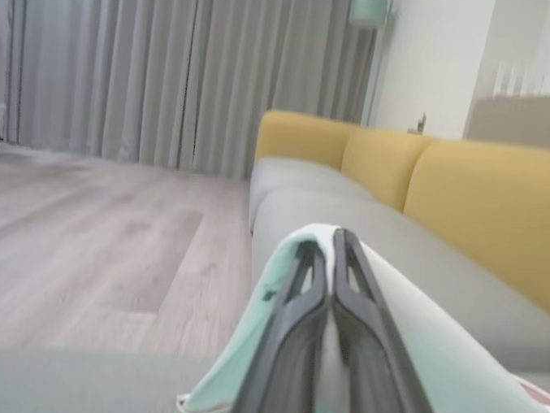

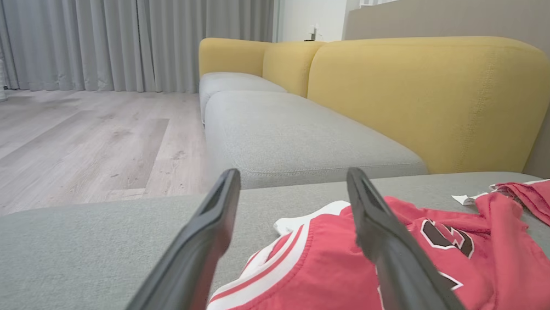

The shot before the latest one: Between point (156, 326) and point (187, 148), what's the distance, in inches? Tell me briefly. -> ~106.8 in
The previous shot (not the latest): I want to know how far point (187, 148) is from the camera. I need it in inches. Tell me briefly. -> 144.7 in from the camera.
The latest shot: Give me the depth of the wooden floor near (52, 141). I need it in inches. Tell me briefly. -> Close to 63.3 in.
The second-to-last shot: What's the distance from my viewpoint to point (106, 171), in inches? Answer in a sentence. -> It's 123.5 in away.
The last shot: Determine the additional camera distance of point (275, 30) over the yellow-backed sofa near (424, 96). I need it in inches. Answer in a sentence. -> Point (275, 30) is 105.1 in farther back.
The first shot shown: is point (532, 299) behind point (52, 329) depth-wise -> No
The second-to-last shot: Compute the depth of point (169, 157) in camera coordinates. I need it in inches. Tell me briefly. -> Estimated at 144.6 in.
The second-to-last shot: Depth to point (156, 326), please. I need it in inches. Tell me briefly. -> 44.7 in from the camera.
